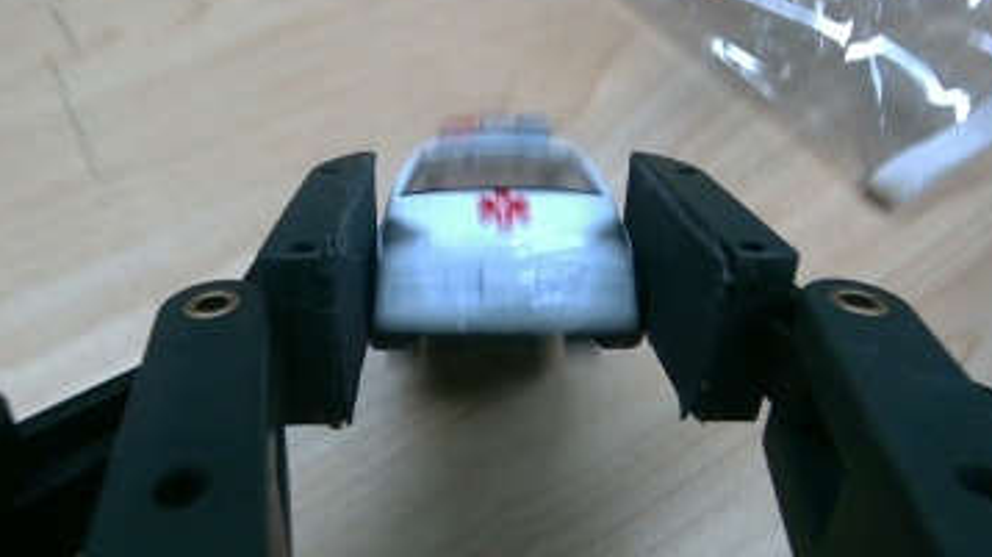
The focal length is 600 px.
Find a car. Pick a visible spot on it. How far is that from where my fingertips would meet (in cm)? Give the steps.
Where the fingertips would meet: at (494, 198), depth ≈ 10.8 cm
Car: at (502, 234), depth ≈ 9.7 cm
Forward = object depth − fingertip depth = 9.7 − 10.8 = -1.1 cm
Right of the fingertips ≈ 0.1 cm
Down from the fingertips ≈ 0.6 cm
Total distance = √(forward² + right² + down²) = √((-1.1)² + 0.1² + 0.6²) = 1.3 cm
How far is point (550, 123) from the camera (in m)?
0.183
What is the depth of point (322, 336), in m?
0.080
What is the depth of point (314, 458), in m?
0.126
